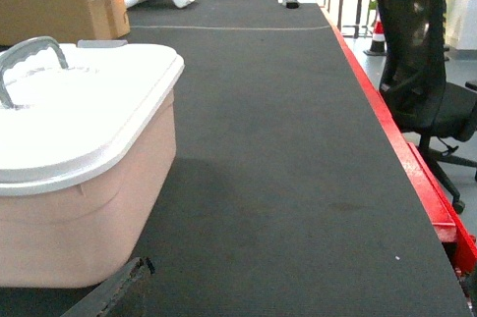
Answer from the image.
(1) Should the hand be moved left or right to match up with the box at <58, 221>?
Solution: Left!
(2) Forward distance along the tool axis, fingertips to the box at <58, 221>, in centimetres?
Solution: Still 16.6 centimetres.
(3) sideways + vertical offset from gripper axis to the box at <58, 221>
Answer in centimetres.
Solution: Go 17.6 centimetres left and 10.8 centimetres down.
